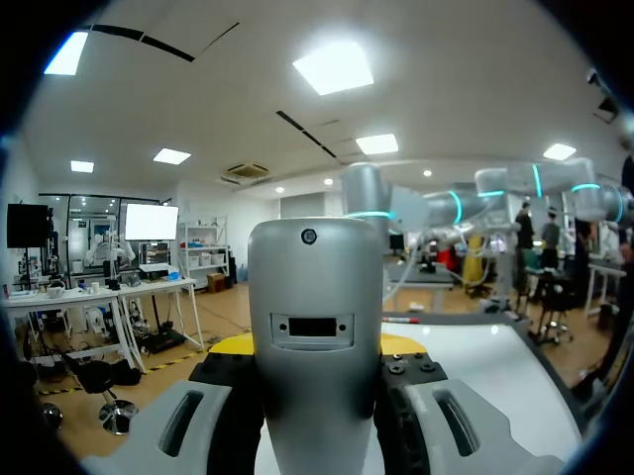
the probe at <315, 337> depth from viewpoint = 0.07 metres.
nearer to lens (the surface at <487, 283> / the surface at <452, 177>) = The surface at <487, 283>.
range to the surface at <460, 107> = 1.72 metres.
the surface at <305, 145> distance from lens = 3.16 metres.
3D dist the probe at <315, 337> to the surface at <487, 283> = 4.38 metres.
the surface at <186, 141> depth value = 2.36 metres.
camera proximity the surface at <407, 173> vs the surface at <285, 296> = The surface at <285, 296>.
